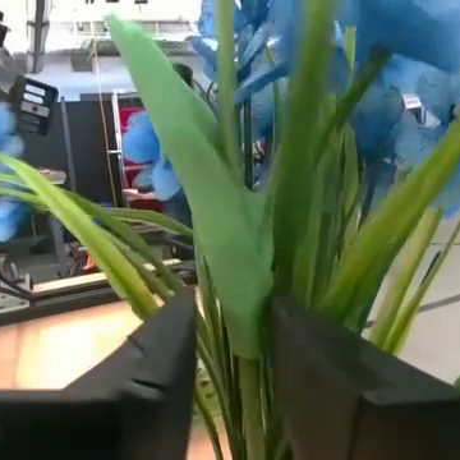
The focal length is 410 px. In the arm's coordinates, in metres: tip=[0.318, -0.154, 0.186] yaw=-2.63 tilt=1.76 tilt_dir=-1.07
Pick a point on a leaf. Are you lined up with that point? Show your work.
Leaf: at (234, 237)
Where the gripper would land if lowered vertically: (232, 301)
Offset right in the picture ≈ 0.001 m
Offset up in the picture ≈ 0.000 m
Picture right, in the arm's axes = (cos(yaw), sin(yaw)) = (cos(-2.63), sin(-2.63)) = (-0.872, -0.490)
Picture up, in the arm's axes = (-sin(yaw), cos(yaw)) = (0.490, -0.872)
Move = offset right × picture right + offset up × picture up = 0.001 × (-0.872, -0.490) + 0.000 × (0.490, -0.872) = (-0.001, 0.000) m
New position = tip + move = (0.318, -0.154) + (-0.001, 0.000) = (0.317, -0.154) m
Distance to move = √((-0.001)² + 0.000²) = 0.001 m
Lined up (within 0.02 m)? 0.001 < 0.02, so yes
